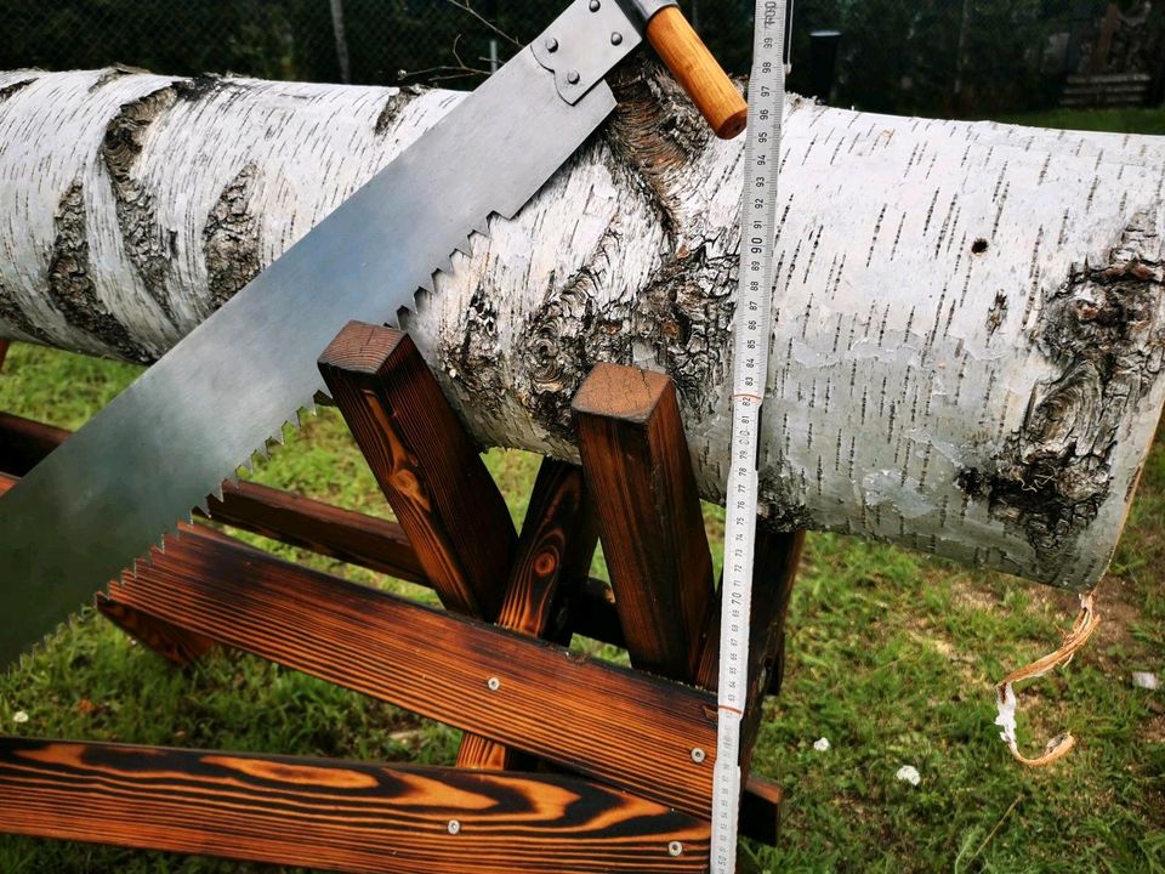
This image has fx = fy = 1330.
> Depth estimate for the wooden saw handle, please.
70.6 centimeters
